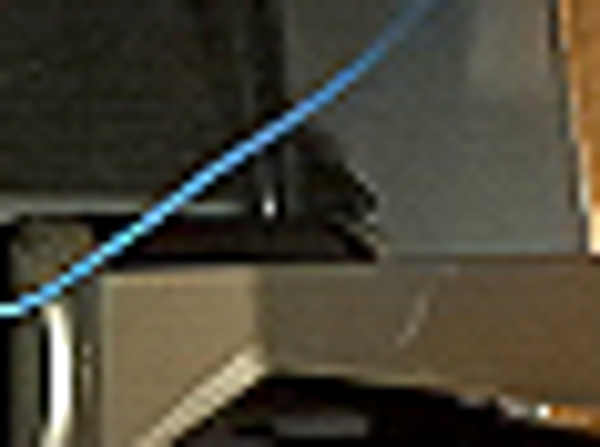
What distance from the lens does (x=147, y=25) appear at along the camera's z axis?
51.8 centimetres

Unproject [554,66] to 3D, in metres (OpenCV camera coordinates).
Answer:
(0.158, -0.101, 0.663)

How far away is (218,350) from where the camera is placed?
28.9cm

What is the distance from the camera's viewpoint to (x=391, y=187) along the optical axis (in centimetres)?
56.4

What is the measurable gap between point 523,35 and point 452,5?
0.208 feet

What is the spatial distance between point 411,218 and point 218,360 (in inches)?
11.75

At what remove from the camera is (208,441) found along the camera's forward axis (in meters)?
0.30

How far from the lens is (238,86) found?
539 mm

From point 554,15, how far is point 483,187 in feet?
0.45

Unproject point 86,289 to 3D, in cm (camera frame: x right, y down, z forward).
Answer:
(-7.8, 2.4, 33.3)

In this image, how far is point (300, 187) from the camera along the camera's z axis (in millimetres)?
522

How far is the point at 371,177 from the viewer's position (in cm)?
55.6

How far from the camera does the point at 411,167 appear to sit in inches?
22.65

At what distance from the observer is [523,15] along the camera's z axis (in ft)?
2.12

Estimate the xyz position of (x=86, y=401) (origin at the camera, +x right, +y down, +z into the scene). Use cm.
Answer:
(-7.8, 6.6, 33.1)

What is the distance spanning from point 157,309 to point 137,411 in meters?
0.04
